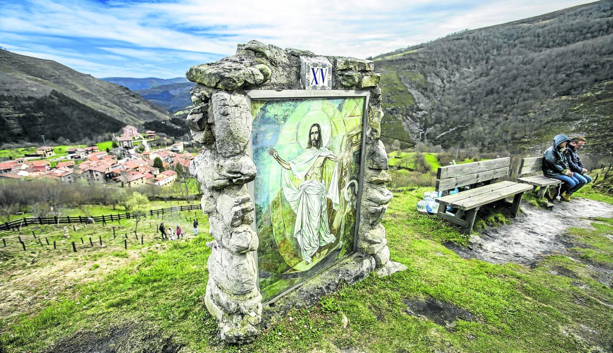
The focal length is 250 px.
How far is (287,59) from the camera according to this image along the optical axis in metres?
3.62

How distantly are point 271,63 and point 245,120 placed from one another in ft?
3.20

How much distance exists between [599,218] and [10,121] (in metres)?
112

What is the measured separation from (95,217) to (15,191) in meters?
14.9

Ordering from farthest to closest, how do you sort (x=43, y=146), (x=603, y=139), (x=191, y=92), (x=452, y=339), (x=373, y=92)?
1. (x=43, y=146)
2. (x=603, y=139)
3. (x=373, y=92)
4. (x=452, y=339)
5. (x=191, y=92)

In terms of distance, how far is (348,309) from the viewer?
427 centimetres

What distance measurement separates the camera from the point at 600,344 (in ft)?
12.0

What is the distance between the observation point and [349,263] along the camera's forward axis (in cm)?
508

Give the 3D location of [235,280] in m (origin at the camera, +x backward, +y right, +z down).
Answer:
(-3.45, -0.96, 1.42)

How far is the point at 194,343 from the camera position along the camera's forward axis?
11.8 ft

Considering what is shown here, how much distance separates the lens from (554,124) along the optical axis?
36.3 metres

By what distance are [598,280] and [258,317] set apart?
6496mm

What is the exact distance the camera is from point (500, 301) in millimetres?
4477

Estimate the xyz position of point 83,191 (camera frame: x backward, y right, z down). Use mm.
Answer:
(-28594, -25158, 1740)

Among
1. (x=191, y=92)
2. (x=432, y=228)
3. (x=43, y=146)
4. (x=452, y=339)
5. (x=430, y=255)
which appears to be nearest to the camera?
(x=191, y=92)

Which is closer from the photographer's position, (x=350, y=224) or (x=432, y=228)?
(x=350, y=224)

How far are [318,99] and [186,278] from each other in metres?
4.41

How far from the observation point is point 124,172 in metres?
46.1

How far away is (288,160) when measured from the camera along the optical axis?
12.6 ft

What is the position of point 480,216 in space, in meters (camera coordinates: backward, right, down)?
(-7.19, 4.93, 1.13)

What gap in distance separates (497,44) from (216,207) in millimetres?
100877

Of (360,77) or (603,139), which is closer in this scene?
(360,77)

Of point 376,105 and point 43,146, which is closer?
point 376,105
